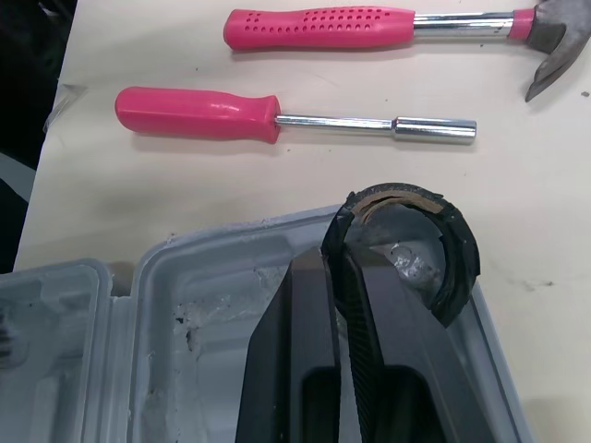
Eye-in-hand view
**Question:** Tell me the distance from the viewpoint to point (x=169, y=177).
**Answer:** 8 inches

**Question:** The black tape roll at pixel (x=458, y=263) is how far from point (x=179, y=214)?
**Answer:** 5 inches

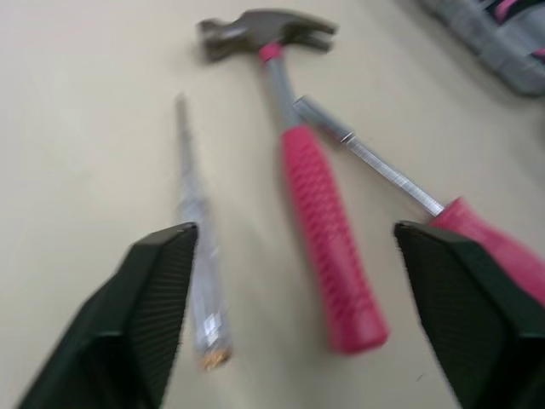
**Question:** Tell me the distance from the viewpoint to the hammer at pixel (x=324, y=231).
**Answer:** 6 inches

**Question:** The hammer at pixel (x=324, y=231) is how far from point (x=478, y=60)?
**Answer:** 6 inches

